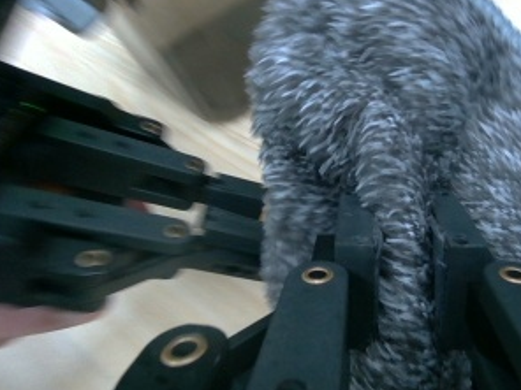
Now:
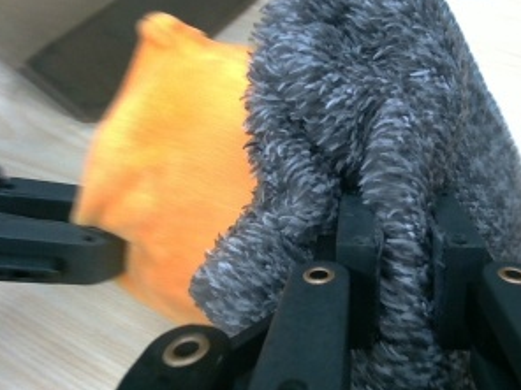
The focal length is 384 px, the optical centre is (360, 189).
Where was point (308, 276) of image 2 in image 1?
on the gripper
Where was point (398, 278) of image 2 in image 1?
moved
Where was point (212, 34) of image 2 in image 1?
hidden
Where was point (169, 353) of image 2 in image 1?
on the gripper
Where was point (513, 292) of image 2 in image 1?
on the gripper
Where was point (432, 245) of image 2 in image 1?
on the gripper
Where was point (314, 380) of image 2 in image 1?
on the gripper
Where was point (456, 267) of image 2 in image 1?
on the gripper
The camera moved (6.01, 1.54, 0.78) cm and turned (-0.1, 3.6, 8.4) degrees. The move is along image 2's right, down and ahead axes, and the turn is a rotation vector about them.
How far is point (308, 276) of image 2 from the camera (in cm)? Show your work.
Same point in image 1: it moves with the camera, so can't triangulate
Depth ≈ 7.0 cm
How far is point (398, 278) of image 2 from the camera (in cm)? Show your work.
Same point in image 1: it moved, so can't triangulate
Depth ≈ 7.9 cm
